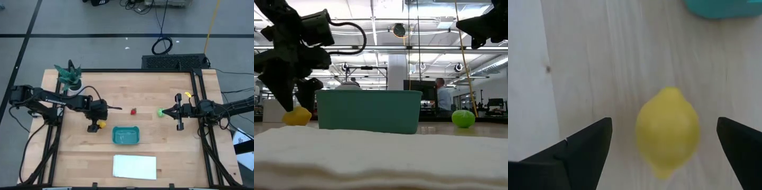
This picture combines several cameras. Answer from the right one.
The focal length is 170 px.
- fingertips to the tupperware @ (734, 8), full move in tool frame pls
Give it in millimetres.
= right 47, up 73, forward 34
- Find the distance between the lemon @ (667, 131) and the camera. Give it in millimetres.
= 100
